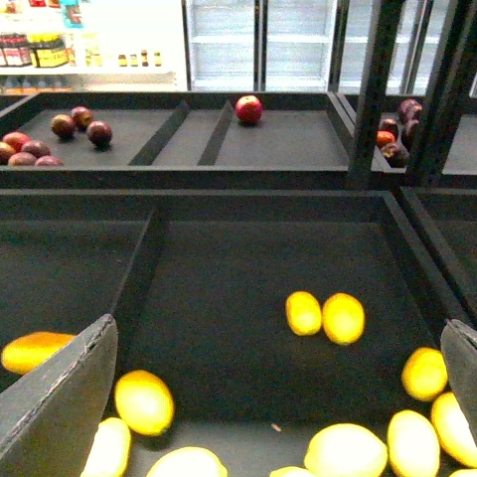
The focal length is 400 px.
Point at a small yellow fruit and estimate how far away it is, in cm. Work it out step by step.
Pixel: (342, 313)
Edge pixels: (343, 293), (343, 344)
Size in the image = 344 - 293 = 51 px
Actual size ~ 8.3 cm
Depth = focal length * actual size / size in the image = 400 * 8.3 / 51 = 65.1 cm
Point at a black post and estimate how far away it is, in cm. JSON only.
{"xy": [380, 29], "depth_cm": 72.1}
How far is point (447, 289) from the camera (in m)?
0.638
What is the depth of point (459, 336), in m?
0.094
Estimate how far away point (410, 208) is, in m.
0.834
